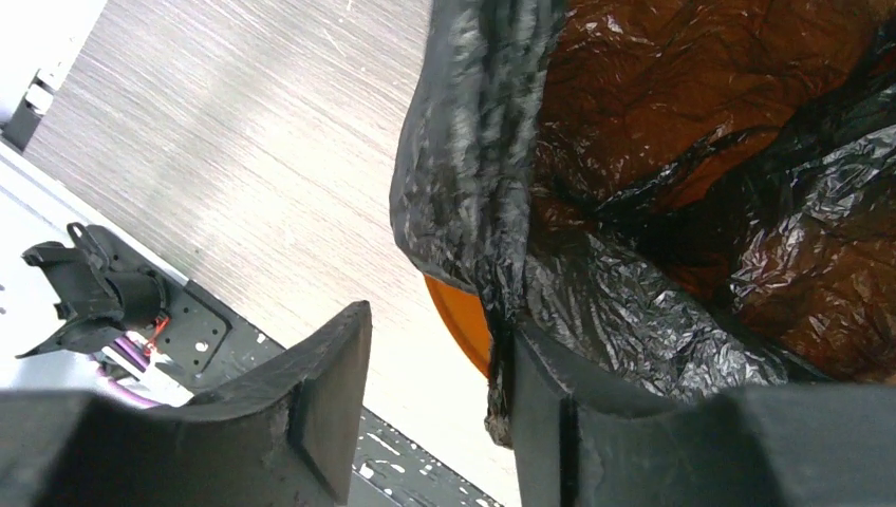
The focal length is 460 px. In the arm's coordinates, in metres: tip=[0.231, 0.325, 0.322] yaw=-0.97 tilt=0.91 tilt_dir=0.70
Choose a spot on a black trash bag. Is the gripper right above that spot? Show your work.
Black trash bag: at (496, 179)
Spot straight below the gripper: (479, 285)
Error right in the picture ≈ 0.021 m
Error up in the picture ≈ 0.038 m
Picture right, in the arm's axes = (cos(yaw), sin(yaw)) = (cos(-0.97), sin(-0.97)) = (0.565, -0.825)
Picture up, in the arm's axes = (-sin(yaw), cos(yaw)) = (0.825, 0.565)
Move = error right × picture right + error up × picture up = 0.021 × (0.565, -0.825) + 0.038 × (0.825, 0.565) = (0.043, 0.004) m
Target = tip + move = (0.231, 0.325) + (0.043, 0.004) = (0.274, 0.329) m
Distance to move = √(0.043² + 0.004²) = 0.043 m
Lined up (within 0.02 m)? 0.043 ≥ 0.02, so no
